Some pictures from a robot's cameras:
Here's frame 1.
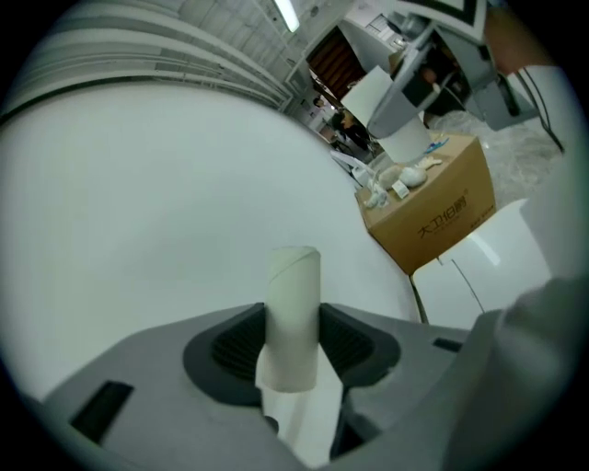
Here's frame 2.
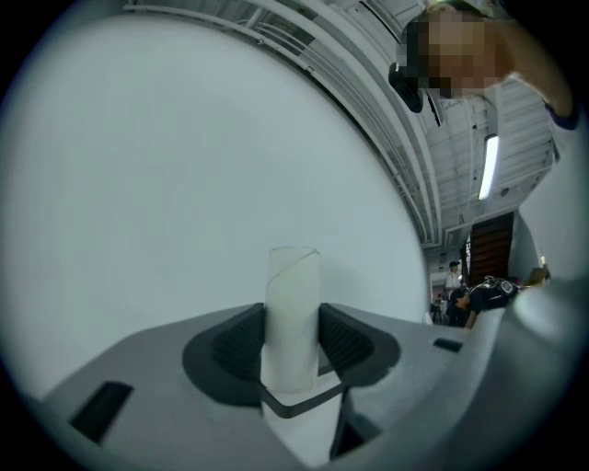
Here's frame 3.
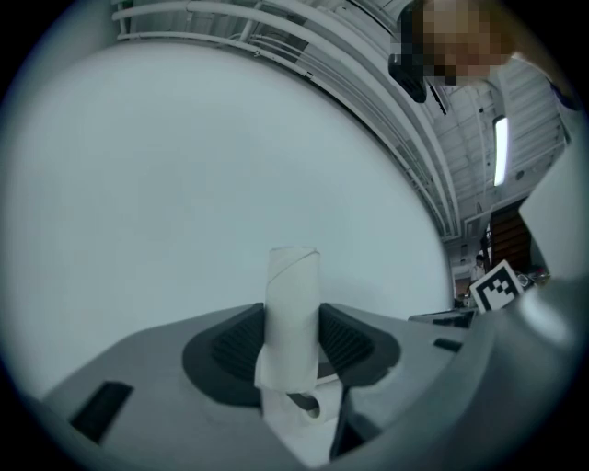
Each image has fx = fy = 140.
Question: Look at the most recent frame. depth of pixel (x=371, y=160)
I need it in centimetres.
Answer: Approximately 77.3 centimeters.

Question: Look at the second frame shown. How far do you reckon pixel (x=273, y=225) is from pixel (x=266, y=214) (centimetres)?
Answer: roughly 2.4 centimeters

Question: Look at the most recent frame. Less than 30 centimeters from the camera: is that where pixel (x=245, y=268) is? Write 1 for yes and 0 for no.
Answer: 1

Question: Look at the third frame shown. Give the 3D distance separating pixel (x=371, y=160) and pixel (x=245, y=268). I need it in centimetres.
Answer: Straight line: 96.6 centimeters.

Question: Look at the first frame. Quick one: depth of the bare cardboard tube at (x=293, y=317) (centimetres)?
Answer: Its depth is about 10.0 centimeters.

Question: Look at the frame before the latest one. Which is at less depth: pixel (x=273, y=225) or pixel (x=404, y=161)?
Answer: Pixel (x=273, y=225) is the nearer one.

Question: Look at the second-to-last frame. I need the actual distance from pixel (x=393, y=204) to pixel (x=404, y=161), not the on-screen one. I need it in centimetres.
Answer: They're about 68.3 centimeters apart.

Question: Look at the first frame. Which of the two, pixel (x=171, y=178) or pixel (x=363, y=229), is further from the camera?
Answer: The more distant is pixel (x=363, y=229).

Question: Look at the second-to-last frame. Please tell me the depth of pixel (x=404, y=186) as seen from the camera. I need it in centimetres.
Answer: That's 143.6 centimeters.

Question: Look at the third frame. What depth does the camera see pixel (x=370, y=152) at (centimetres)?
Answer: Close to 83.6 centimeters.

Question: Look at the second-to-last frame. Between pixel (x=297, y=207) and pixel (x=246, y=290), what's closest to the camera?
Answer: Pixel (x=246, y=290), it seems.

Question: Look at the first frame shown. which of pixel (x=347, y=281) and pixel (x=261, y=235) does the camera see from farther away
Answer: My answer is pixel (x=347, y=281).

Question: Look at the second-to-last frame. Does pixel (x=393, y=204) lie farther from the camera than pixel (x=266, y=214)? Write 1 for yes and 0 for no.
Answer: 1

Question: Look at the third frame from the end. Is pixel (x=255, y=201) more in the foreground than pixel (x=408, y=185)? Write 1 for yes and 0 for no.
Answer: 1

